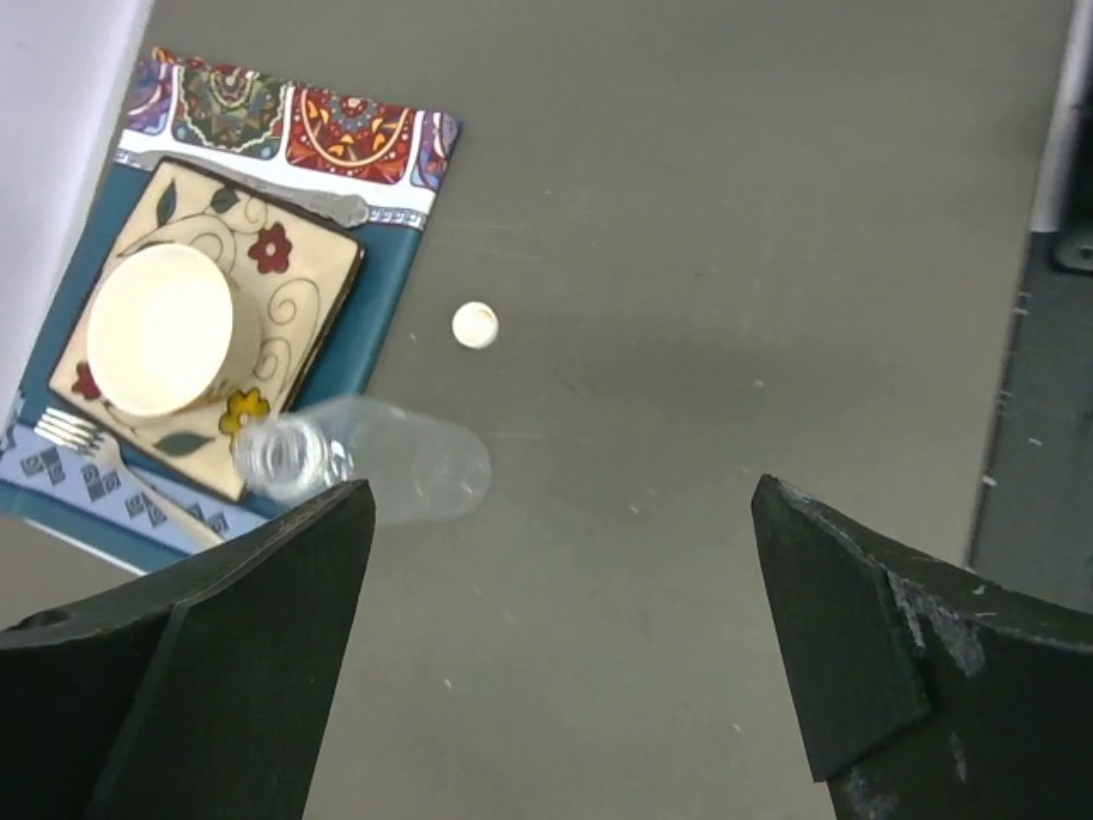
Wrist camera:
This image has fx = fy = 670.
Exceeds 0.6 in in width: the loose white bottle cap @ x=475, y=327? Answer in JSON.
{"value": true}
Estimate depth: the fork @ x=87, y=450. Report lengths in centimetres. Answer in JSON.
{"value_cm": 52.3}
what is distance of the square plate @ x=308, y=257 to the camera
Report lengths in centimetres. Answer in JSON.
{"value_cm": 48.9}
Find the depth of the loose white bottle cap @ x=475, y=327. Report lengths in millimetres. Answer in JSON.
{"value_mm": 465}
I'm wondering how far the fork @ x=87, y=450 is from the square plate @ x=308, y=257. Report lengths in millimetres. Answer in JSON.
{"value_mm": 240}
